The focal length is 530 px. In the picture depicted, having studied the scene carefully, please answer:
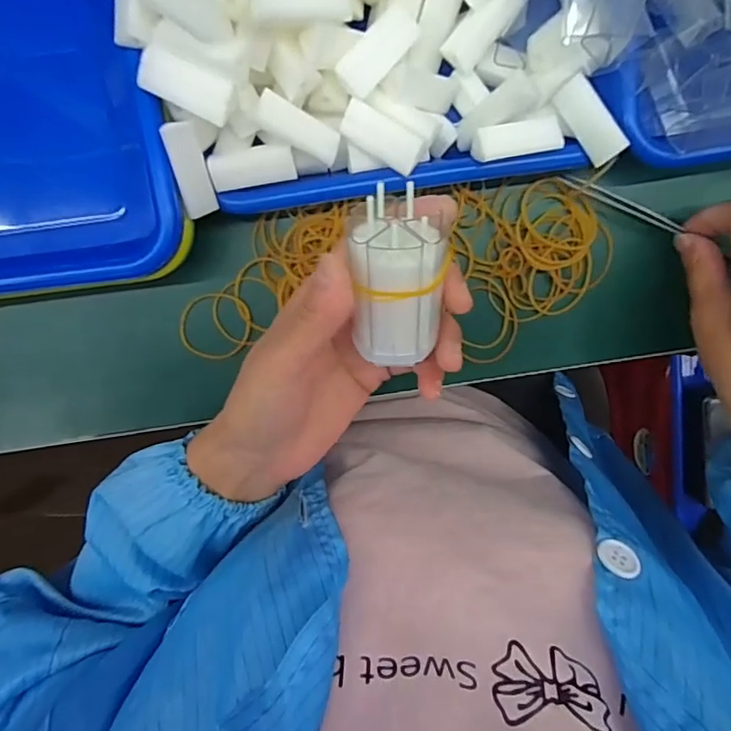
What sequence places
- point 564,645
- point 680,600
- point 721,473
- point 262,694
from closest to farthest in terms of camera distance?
point 262,694 < point 564,645 < point 680,600 < point 721,473

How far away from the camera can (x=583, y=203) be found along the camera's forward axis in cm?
31.7

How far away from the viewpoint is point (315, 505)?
10.77 inches

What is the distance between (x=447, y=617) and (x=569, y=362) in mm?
199

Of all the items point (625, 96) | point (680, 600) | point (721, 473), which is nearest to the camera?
point (680, 600)

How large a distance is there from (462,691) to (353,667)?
1.69 inches

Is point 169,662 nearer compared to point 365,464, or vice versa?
point 169,662

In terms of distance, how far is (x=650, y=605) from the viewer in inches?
9.20

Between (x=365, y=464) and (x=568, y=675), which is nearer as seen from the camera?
(x=568, y=675)

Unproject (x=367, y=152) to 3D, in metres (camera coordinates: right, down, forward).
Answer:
(0.001, -0.116, 0.285)

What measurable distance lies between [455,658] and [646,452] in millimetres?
538

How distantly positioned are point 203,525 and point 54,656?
98 millimetres

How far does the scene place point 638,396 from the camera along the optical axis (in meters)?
0.661

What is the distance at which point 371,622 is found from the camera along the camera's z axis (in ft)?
0.735

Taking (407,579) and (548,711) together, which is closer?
(548,711)

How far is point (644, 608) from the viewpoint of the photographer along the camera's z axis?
23.1 centimetres

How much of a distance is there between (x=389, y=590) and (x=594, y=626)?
8.9 centimetres

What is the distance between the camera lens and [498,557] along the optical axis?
25.1cm

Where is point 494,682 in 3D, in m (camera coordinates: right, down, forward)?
(0.051, 0.125, 0.208)

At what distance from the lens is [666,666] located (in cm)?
21.2

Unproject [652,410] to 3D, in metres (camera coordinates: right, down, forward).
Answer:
(0.349, 0.055, 0.640)

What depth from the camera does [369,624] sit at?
223 millimetres

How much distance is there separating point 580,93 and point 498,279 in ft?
0.351
